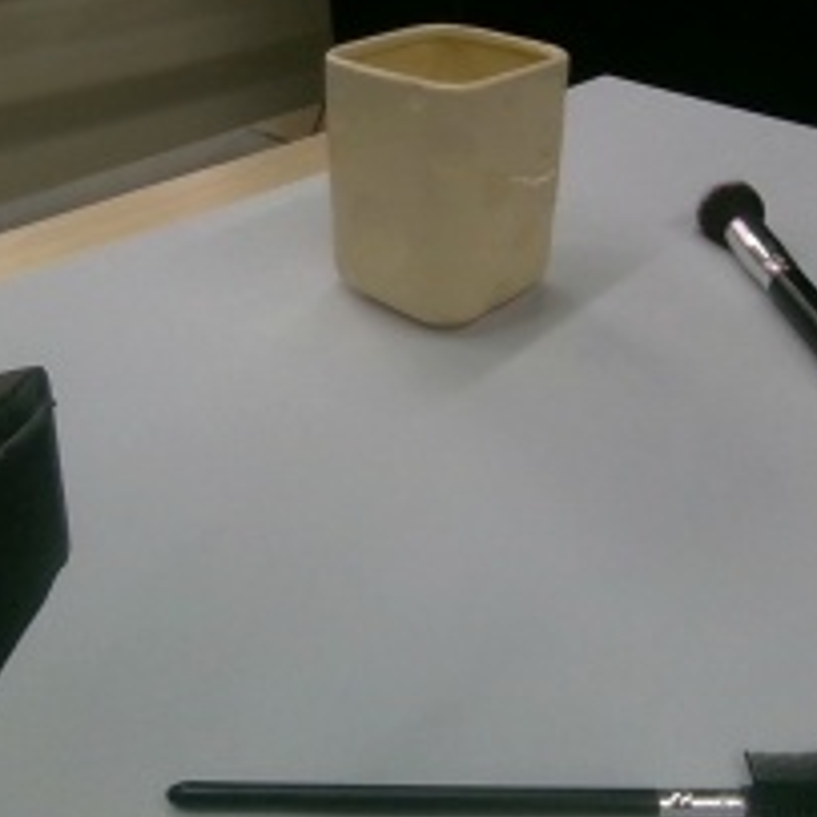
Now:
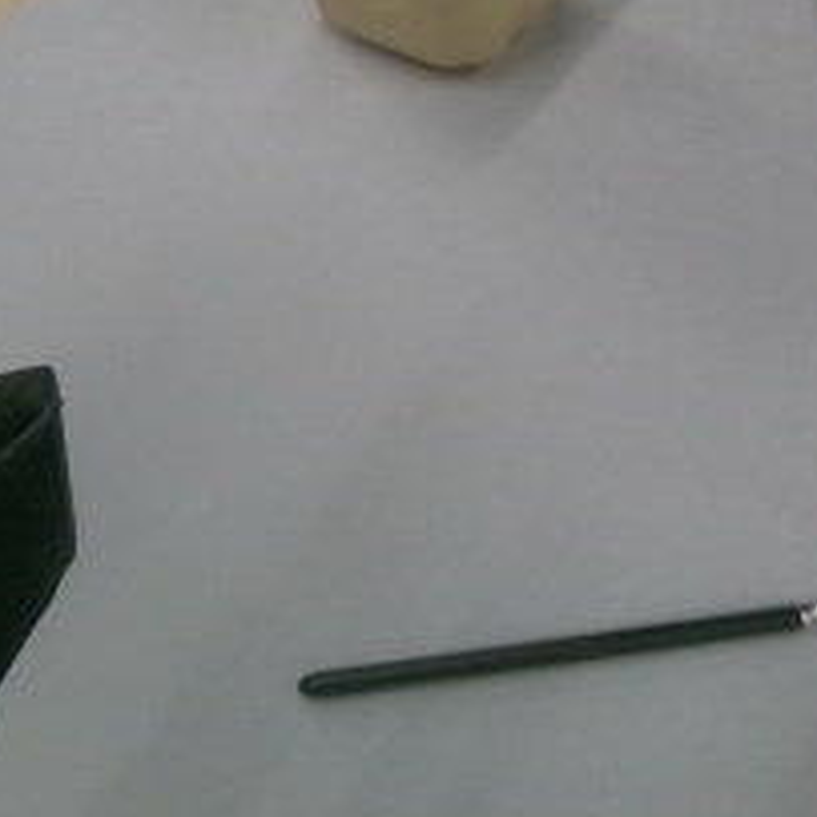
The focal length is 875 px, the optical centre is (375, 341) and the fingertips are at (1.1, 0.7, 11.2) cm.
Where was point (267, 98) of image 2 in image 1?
[281, 331]
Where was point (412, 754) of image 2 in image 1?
out of view
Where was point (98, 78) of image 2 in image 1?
[149, 302]
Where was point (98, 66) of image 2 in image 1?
[152, 294]
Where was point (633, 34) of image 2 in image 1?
[598, 317]
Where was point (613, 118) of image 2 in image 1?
[568, 375]
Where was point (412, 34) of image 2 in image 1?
[407, 293]
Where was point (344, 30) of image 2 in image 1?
[356, 290]
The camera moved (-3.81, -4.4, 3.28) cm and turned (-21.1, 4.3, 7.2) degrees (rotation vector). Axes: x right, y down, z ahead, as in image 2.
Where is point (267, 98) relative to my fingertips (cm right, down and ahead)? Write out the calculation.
Match in image 1: (281, 331)
Lens distortion: small
Without the rotation = (281, 331) rotated by (21.1, -4.3, -7.2) degrees = (182, 8)
Shift in y = 8 - 98 = -90 px
Pixels from centre = 8 - 341 = -333 px
Depth = (focal length · move down - pixels from centre · move ahead) / shift = (875 · (-4.4) - (-333) · 3.28) / (-90) = (-3850 - (-1092.24)) / (-90) = -2757.76 / (-90) = 30.6 cm
Right of the camera = (x - centre x) · depth / focal length = (267 - 375) · 30.6 / 875 = -3.8 cm
Down from the camera = (y - centre y) · depth / focal length = (98 - 341) · 30.6 / 875 = -8.5 cm
Offset = (right, down, depth) - fingertips = (-3.8, -8.5, 30.6) - (1.1, 0.7, 11.2) = (-4.9, -9.2, 19.4) cm
Would closing now pinch that exact spot? no
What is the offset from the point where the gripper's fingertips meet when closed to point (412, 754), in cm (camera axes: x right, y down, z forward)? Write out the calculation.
Match in image 1: out of view, so can't triangulate
Depth ≈ 18.6 cm
Right of the camera = (x - centre x) · depth / focal length = (412 - 375) · 18.6 / 875 = 0.8 cm
Down from the camera = (y - centre y) · depth / focal length = (754 - 341) · 18.6 / 875 = 8.8 cm
Offset = (right, down, depth) - fingertips = (0.8, 8.8, 18.6) - (1.1, 0.7, 11.2) = (-0.3, 8.1, 7.4) cm
Would closing now pinch that exact spot? no
